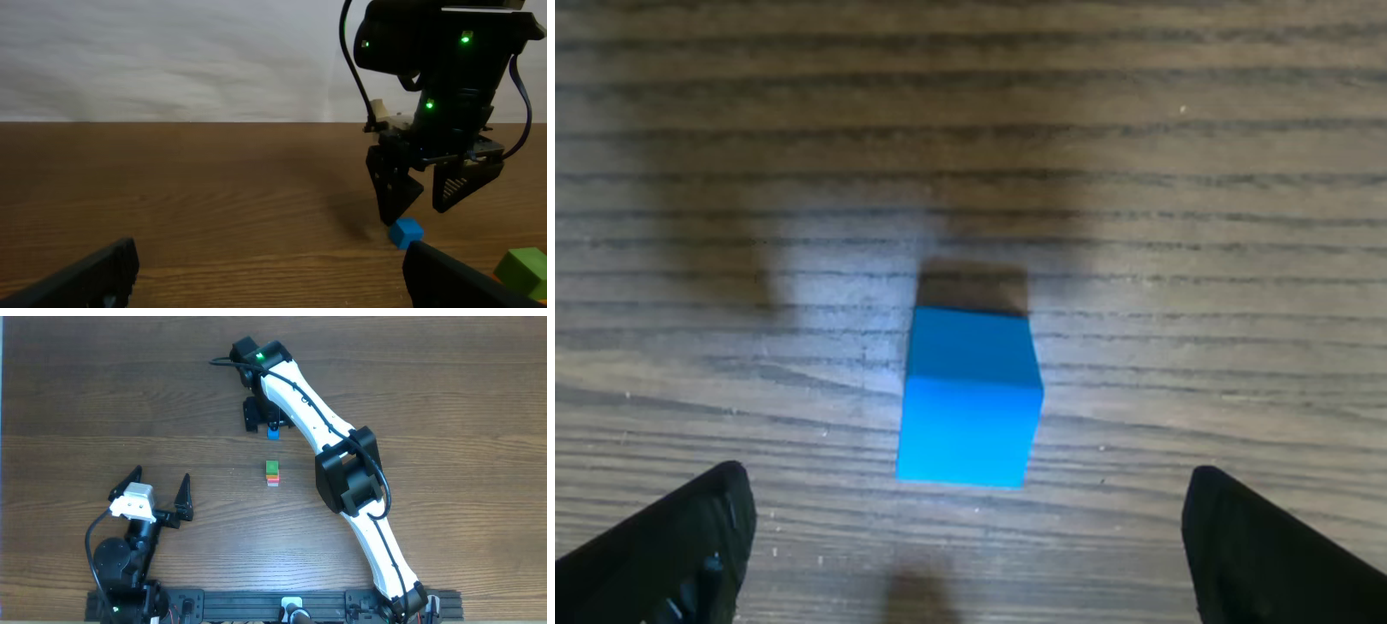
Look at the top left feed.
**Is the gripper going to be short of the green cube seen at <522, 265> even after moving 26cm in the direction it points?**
No

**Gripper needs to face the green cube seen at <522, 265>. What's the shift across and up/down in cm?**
22.0 to the right; 12.3 down

